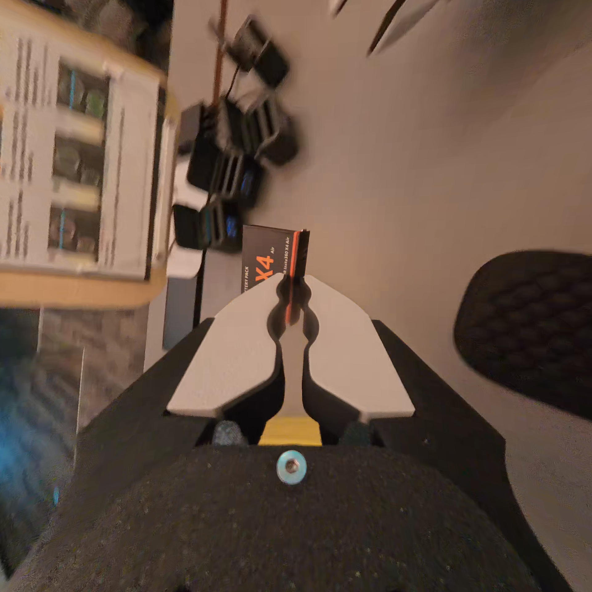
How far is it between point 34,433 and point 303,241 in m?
4.550

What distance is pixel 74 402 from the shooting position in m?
2.396

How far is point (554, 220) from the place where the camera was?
0.735ft

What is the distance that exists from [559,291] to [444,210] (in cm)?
12.4

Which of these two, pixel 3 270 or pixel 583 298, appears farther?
pixel 3 270

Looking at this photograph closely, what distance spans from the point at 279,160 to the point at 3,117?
0.318m

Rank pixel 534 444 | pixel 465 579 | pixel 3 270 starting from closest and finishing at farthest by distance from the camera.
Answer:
1. pixel 465 579
2. pixel 534 444
3. pixel 3 270

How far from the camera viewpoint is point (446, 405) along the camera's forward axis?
0.215ft

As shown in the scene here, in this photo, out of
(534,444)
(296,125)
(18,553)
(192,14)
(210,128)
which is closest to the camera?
(534,444)

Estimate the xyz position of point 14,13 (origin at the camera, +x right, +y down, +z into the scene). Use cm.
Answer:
(-31.8, -32.0, 28.1)

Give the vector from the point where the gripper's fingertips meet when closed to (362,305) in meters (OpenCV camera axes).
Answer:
(0.085, 0.021, 0.168)

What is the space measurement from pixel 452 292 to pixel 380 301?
0.244 ft

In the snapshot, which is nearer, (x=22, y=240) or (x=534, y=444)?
(x=534, y=444)

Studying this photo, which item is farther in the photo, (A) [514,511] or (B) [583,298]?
(B) [583,298]

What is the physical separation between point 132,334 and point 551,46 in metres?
2.287

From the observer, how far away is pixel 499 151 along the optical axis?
24.6 centimetres

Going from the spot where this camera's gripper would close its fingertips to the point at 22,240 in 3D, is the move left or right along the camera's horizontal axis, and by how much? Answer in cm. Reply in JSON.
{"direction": "left", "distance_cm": 32.4}

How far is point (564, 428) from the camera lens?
0.710 ft

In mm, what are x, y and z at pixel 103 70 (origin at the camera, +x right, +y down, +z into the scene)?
(-252, -295, 325)

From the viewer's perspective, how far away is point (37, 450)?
9.496ft

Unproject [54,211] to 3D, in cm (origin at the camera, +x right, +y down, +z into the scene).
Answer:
(-30.1, -10.5, 30.9)

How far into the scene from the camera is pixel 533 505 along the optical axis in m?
0.224

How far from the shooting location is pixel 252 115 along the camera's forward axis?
35.3cm

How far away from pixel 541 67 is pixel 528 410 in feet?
1.046

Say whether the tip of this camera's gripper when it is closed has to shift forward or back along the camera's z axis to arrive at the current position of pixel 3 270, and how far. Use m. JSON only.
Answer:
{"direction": "forward", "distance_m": 0.145}

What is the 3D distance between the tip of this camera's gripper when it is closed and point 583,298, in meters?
0.239

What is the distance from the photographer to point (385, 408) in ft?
0.211
